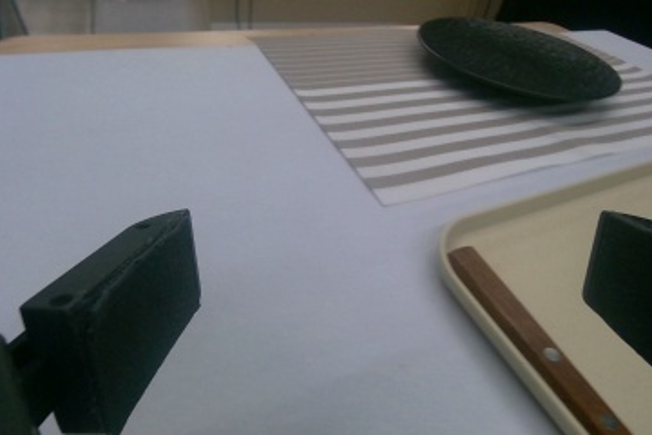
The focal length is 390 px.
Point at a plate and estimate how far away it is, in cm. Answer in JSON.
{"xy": [520, 57], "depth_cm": 43.6}
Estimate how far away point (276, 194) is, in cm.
22.8
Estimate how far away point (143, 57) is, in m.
0.339
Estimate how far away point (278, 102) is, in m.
0.308
